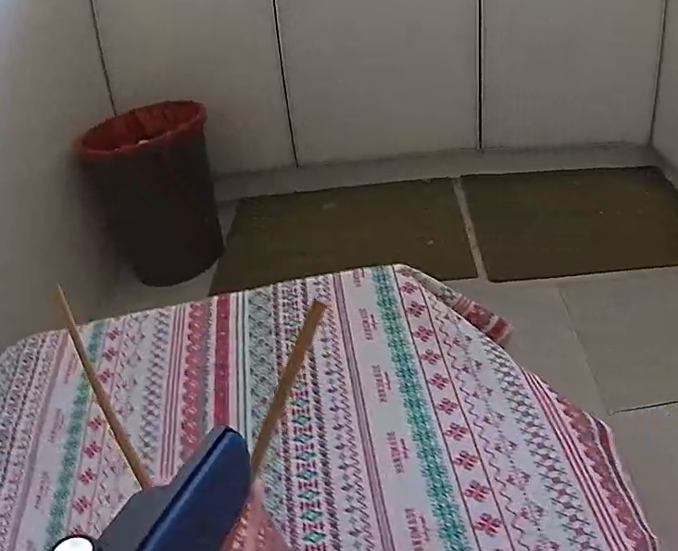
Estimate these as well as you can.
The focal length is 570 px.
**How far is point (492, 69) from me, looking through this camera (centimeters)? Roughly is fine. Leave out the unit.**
109

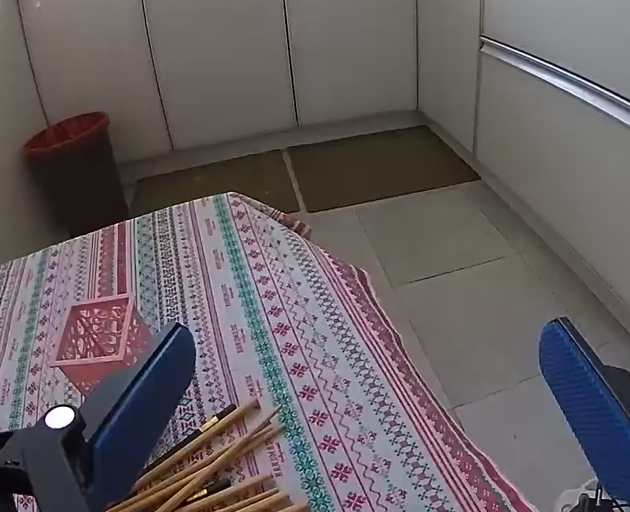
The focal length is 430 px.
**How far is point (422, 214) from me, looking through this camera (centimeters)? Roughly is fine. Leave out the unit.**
102

